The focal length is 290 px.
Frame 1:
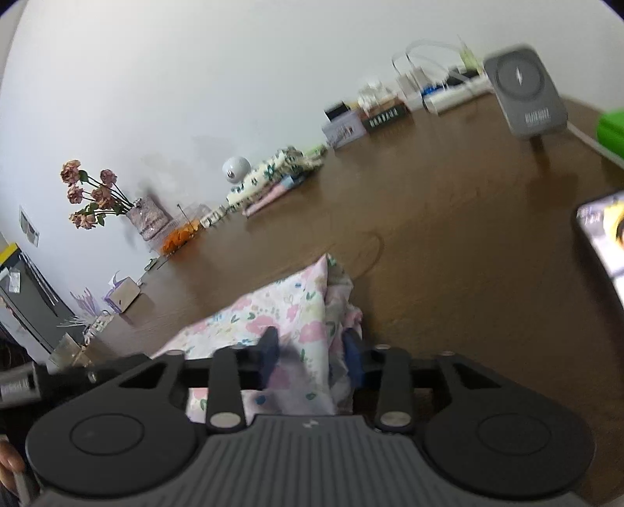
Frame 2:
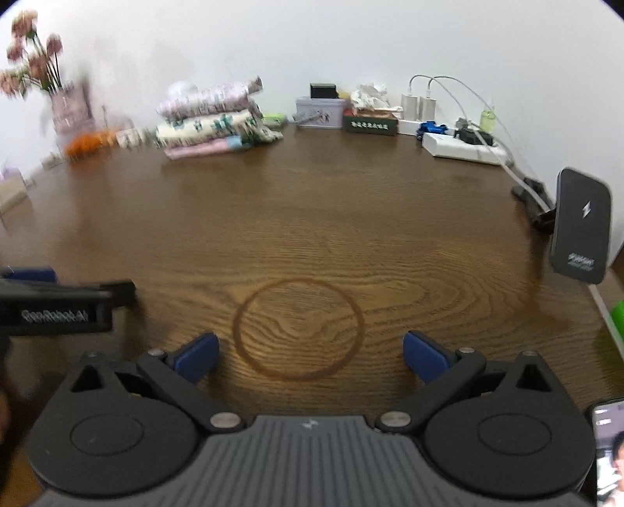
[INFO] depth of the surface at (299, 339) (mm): 165
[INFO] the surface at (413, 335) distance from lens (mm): 127
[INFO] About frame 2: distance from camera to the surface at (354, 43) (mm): 502
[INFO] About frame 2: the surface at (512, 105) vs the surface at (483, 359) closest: surface at (483, 359)
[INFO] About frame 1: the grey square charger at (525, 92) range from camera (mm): 169
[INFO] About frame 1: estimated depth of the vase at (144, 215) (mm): 1008
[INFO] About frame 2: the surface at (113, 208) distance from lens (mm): 306
